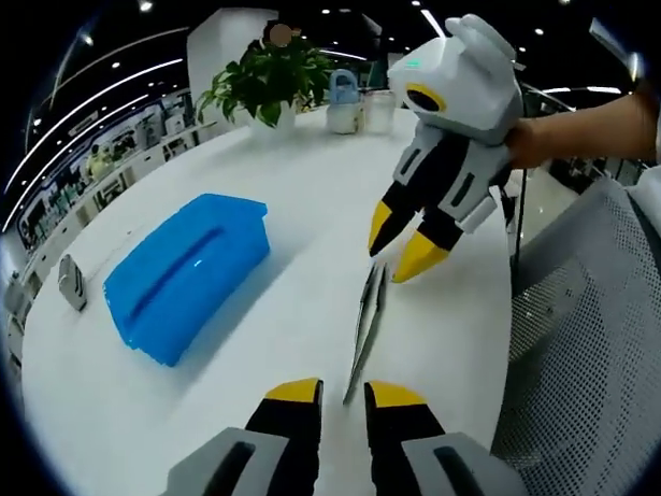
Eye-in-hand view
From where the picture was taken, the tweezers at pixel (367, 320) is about 16 centimetres away.
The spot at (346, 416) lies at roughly 11 centimetres from the camera.
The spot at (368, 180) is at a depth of 35 centimetres.
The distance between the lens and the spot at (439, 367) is 13 centimetres.
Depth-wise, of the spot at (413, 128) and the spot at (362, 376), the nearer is the spot at (362, 376).
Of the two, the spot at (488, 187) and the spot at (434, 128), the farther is the spot at (434, 128).
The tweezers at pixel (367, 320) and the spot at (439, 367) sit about 6 centimetres from each other.
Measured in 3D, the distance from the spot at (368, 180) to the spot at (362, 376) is 29 centimetres.
